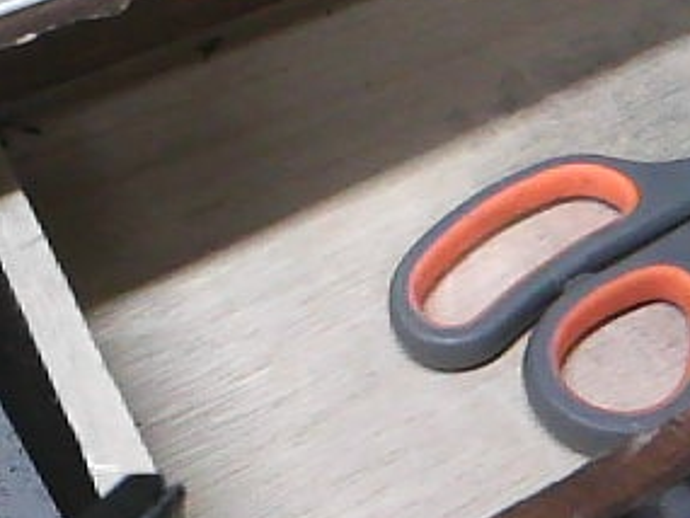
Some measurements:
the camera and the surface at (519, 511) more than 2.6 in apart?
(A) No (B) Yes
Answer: B
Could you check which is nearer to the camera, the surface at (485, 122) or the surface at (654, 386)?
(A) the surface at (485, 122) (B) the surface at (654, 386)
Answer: B
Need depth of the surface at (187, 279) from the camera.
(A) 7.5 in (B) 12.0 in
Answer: B
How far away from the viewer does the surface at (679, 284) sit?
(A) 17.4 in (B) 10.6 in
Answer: B
